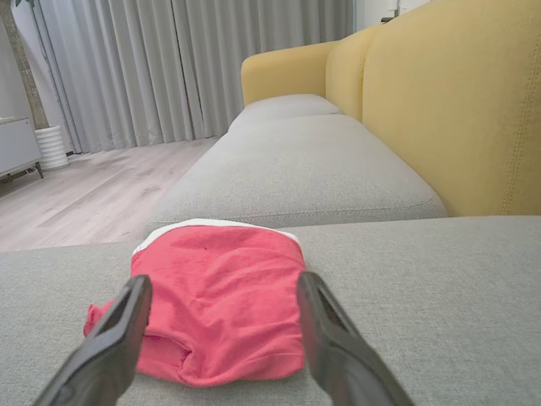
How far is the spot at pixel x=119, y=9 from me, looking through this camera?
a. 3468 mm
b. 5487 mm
a. 3468 mm
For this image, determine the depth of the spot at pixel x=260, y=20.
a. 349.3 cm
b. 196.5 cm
a. 349.3 cm
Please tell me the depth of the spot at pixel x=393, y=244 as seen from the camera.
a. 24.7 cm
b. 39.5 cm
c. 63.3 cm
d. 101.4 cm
b. 39.5 cm
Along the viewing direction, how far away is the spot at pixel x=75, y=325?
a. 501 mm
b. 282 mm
b. 282 mm
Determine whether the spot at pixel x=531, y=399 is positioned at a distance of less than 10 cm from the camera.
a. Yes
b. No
b. No
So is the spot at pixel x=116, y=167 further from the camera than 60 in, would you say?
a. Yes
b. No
a. Yes
